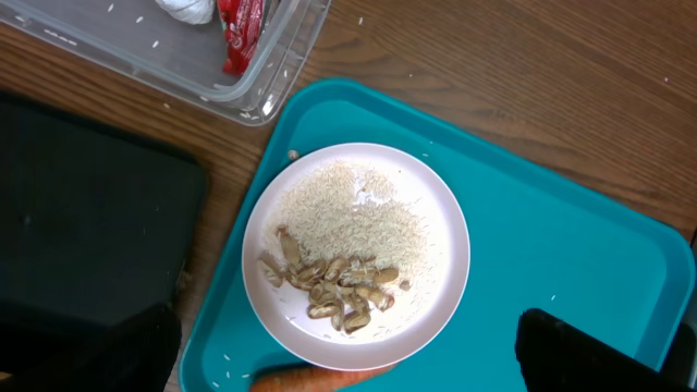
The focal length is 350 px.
From this vantage point, how far off is point (x=172, y=363) (centimeters)? Approx. 9 centimetres
From this vantage point, how far off is point (x=382, y=46) (centimeters)? Approx. 30 centimetres
From this vantage point, how far off is point (x=41, y=318) (centimeters)? Approx. 28 centimetres
From this vantage point, how far off is point (x=624, y=129) (centimeters)? Approx. 33 centimetres
